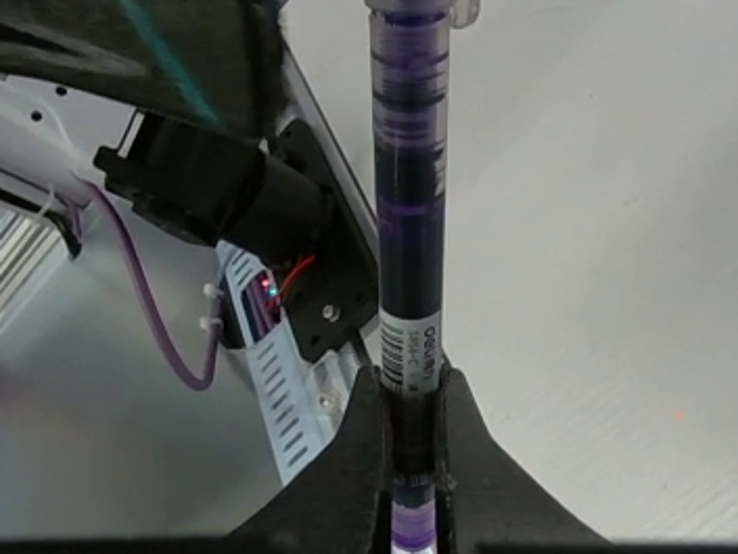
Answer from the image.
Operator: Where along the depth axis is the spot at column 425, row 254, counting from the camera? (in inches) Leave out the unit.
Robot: 4.4
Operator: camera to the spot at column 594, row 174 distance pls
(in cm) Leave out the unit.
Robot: 41.3
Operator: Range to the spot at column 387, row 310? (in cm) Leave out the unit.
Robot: 11.9
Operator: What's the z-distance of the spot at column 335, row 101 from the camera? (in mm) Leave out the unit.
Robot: 606
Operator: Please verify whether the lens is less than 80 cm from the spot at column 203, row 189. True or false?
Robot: True
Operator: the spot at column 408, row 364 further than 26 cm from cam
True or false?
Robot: False
